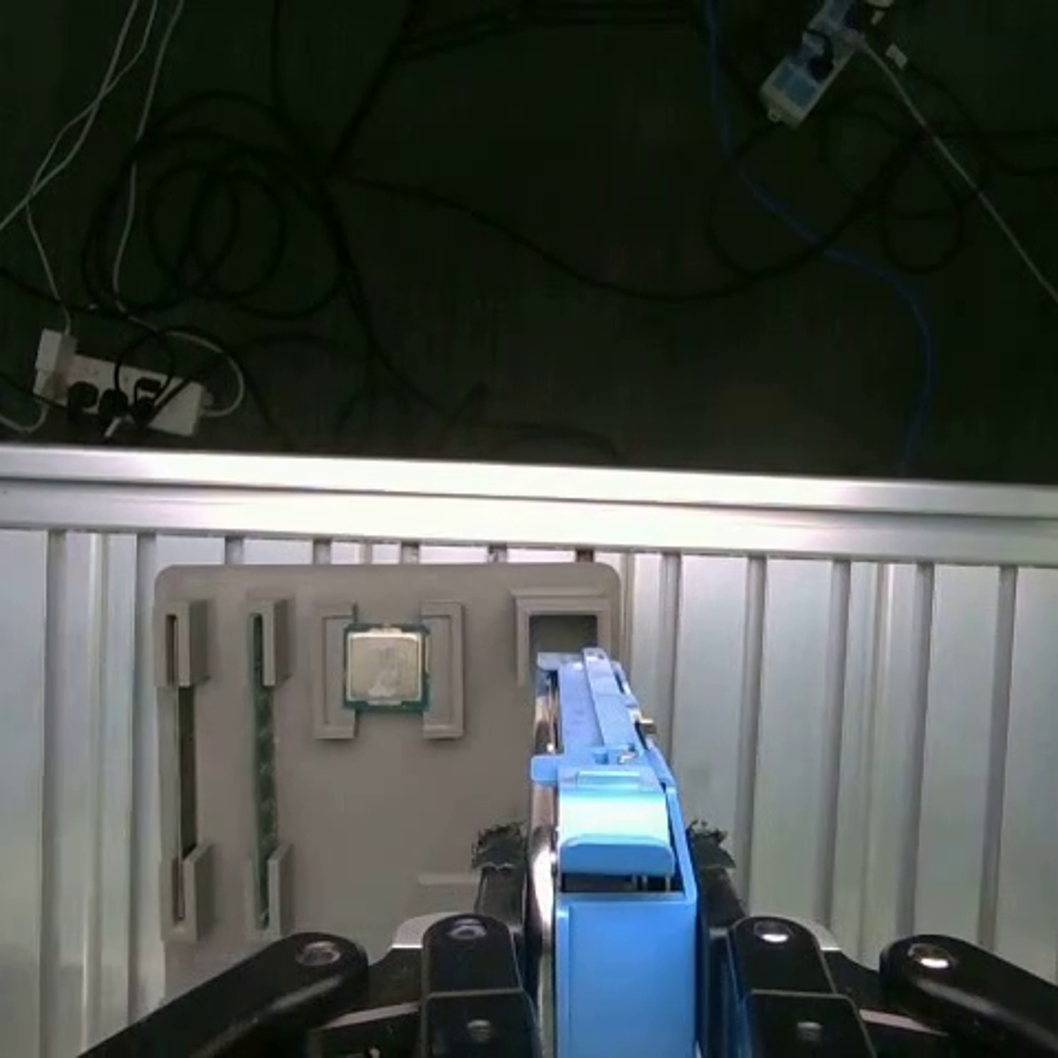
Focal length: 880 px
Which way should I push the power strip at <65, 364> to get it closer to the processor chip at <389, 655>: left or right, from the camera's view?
right

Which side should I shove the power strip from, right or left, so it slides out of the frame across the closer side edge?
right

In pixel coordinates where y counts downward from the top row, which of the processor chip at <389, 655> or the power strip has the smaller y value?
the power strip

